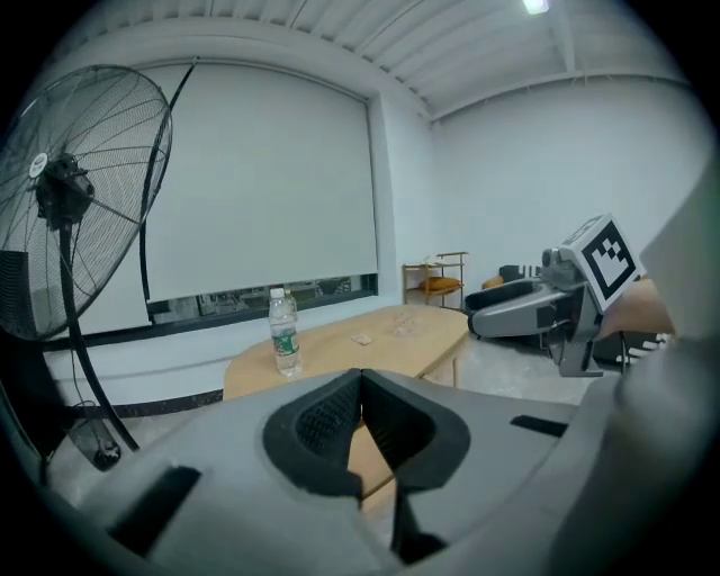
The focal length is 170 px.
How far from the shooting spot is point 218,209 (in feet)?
2.66

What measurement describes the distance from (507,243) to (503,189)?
623 mm

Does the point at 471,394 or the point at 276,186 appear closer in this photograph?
the point at 471,394

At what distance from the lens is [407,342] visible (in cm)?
57.0

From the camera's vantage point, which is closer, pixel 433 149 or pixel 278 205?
pixel 278 205

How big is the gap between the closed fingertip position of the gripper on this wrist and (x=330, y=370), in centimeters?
37.9

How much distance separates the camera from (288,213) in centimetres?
109.0

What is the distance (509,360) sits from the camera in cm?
99.5

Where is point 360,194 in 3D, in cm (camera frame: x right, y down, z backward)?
(-1.3, -86.0, -144.9)

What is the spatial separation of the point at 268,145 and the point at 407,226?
4.423ft

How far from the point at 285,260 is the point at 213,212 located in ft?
1.85

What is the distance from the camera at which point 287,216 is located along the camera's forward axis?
1.09 metres

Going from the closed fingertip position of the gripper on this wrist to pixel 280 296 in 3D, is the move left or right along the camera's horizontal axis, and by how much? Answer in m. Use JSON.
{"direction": "left", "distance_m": 0.206}

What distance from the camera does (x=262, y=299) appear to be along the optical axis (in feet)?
4.02

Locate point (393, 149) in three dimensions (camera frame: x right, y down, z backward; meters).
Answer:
(0.302, -1.345, -1.371)

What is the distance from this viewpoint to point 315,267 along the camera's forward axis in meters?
1.26

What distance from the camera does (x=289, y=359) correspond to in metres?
0.40

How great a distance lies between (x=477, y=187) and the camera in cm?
164.4

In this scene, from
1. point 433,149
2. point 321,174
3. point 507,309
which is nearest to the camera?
point 507,309

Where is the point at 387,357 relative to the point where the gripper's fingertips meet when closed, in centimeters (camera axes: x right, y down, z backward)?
(6.9, 15.7, -37.6)

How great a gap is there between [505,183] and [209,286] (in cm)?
283.8

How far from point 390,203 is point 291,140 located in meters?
0.98

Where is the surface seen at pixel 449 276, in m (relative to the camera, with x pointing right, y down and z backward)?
(1.110, -0.143, -2.021)

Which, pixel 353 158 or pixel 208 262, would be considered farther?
pixel 353 158

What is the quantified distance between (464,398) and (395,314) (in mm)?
854

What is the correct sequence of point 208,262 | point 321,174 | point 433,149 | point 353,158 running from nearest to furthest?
point 208,262, point 321,174, point 353,158, point 433,149

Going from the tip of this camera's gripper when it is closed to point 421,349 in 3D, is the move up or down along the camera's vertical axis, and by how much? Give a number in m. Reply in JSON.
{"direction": "down", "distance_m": 0.146}
